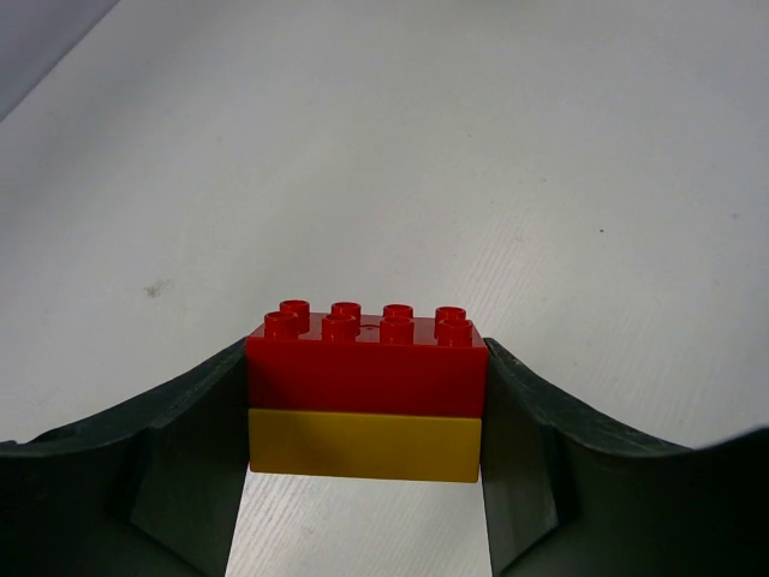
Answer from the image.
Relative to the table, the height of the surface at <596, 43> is 0.00 m.
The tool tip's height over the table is 0.17 m.
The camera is 0.31 m above the table.
